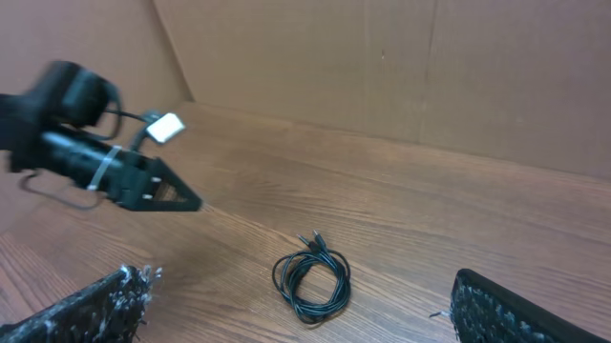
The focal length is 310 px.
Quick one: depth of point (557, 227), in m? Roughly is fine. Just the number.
0.56
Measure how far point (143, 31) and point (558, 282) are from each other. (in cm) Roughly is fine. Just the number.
125
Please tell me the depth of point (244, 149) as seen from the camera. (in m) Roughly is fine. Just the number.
0.90
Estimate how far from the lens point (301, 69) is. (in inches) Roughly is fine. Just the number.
33
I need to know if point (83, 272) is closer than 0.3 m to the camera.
no
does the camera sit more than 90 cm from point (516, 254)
no
